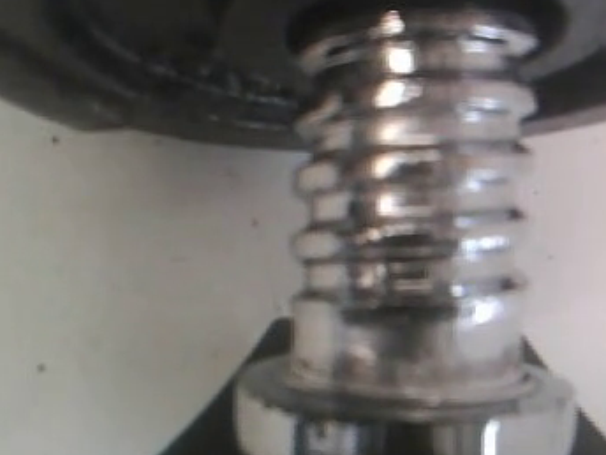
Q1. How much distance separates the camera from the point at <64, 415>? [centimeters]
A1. ~13.8 centimeters

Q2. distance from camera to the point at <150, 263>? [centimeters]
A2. ~14.2 centimeters

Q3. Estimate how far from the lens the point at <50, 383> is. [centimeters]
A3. ~13.8 centimeters

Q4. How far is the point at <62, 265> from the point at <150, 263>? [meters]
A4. ~0.013 meters

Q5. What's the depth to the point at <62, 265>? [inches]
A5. ~5.4 inches

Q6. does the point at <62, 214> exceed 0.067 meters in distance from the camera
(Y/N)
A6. Y

